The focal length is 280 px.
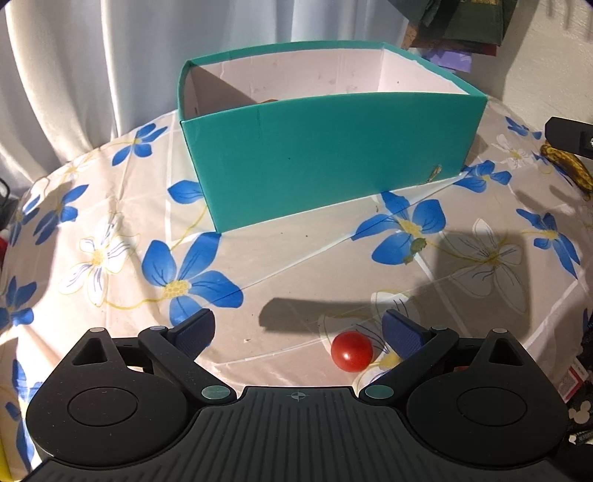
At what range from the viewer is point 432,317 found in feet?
0.603

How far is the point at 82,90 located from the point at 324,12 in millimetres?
451

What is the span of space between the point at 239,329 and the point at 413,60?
1.214 feet

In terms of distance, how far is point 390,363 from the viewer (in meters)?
0.165

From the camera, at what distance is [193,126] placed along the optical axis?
6.06 inches

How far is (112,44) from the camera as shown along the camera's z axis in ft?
0.812

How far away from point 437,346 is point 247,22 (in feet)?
1.723

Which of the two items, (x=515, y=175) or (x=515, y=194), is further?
(x=515, y=175)

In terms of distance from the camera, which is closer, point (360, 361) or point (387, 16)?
point (360, 361)

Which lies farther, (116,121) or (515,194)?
(116,121)

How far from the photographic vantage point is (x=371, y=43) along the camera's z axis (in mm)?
316

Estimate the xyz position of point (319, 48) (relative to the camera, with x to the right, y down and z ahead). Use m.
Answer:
(0.032, -0.267, 0.307)

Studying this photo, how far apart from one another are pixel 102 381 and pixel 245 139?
0.532 ft

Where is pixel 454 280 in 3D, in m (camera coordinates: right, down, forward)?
(0.131, 0.029, 0.202)

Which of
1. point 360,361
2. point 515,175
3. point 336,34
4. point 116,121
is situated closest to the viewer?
point 360,361

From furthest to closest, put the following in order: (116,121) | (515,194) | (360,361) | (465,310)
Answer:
(116,121), (515,194), (465,310), (360,361)

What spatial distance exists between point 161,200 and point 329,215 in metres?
0.175

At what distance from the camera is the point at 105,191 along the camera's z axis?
282 millimetres

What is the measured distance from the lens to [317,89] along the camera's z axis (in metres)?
0.359

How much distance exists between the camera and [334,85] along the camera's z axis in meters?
0.360

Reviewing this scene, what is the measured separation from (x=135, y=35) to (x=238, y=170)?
32.6 centimetres

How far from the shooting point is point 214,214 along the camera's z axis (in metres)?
0.218

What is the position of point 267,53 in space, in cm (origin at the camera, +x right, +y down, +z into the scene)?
(-3.8, -24.6, 29.6)
